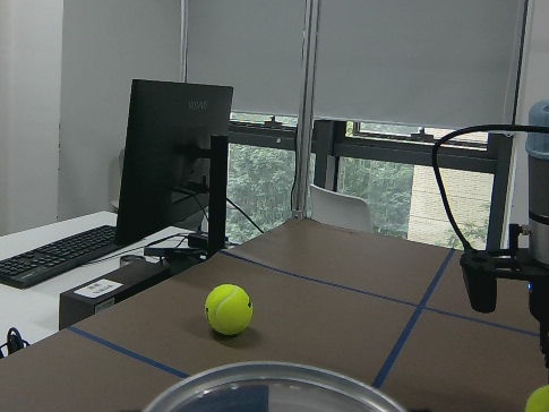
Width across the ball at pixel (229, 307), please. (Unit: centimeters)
6.4 centimeters
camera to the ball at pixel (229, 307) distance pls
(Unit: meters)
0.716 meters
